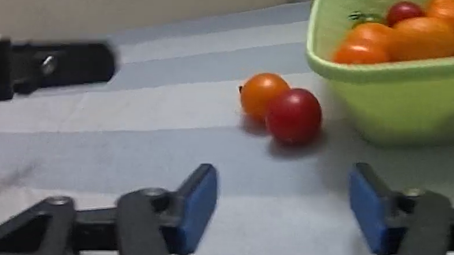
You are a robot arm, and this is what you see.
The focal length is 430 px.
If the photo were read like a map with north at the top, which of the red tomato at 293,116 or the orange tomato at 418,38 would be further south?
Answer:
the red tomato
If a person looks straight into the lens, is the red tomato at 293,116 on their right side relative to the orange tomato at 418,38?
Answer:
yes
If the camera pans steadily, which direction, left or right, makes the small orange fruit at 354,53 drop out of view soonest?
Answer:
left
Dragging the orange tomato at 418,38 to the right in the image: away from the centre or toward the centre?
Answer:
away from the centre
